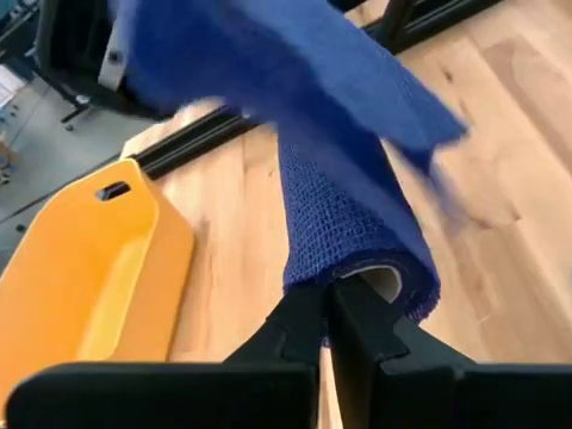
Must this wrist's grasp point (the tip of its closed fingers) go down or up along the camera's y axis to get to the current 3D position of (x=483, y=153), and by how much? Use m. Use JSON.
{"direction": "up", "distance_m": 0.076}

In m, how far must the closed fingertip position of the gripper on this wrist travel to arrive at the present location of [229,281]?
0.33

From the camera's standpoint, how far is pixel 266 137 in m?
0.55

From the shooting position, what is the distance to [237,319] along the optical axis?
0.39 m

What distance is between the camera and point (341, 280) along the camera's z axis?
9.1 cm

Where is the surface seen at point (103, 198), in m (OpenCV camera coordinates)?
(-0.237, -0.021, 0.502)

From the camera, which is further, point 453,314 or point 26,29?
point 26,29

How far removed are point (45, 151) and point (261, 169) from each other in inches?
161.58

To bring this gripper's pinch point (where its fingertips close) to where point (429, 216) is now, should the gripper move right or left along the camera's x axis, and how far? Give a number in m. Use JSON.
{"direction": "right", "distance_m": 0.117}

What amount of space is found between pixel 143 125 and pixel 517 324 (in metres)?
3.10

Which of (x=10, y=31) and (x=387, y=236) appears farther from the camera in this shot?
(x=10, y=31)

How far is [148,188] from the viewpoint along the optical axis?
1.421 ft

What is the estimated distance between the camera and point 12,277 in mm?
443

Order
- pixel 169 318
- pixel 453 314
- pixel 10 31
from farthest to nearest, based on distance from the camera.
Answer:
pixel 10 31
pixel 169 318
pixel 453 314

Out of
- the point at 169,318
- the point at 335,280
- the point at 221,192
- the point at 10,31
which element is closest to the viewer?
the point at 335,280

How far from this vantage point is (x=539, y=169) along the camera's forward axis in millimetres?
313

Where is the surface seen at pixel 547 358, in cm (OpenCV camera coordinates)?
(16.6, 9.1, 24.0)

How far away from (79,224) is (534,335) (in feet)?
1.70

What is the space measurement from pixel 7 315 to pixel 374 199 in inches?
18.80

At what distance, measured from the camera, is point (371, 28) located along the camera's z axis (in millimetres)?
528

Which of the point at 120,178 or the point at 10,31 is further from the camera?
the point at 10,31

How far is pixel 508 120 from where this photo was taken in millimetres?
356

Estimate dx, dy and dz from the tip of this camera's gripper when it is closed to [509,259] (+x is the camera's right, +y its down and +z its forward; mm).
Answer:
(157, 14, 177)

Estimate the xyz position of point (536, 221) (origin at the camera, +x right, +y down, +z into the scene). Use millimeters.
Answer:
(192, 5, 291)

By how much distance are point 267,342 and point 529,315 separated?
0.26 metres

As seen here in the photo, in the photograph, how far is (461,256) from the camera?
30.6 centimetres

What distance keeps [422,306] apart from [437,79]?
0.40m
